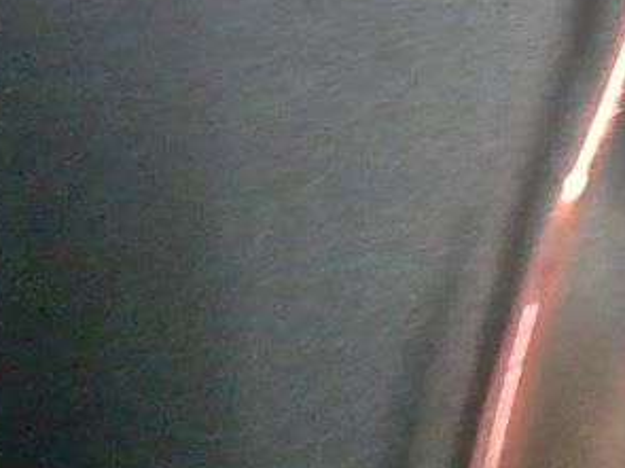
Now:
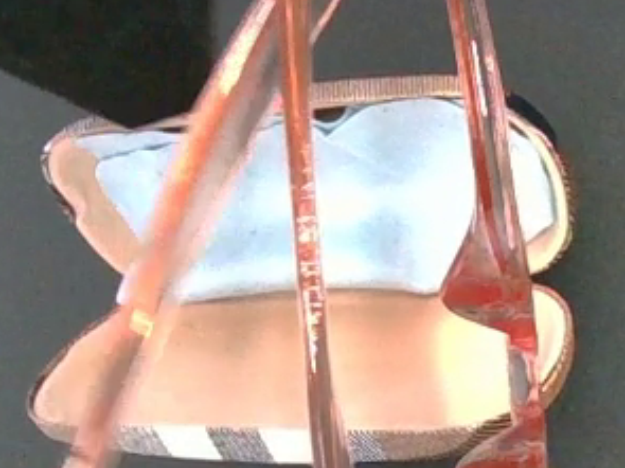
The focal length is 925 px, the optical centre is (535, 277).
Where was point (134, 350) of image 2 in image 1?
out of view
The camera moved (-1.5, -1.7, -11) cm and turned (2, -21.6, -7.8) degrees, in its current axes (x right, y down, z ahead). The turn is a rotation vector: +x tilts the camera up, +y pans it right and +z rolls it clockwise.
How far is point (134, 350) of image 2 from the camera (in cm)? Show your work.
In image 1: out of view, so can't triangulate
Depth by eye ≈ 26.7 cm
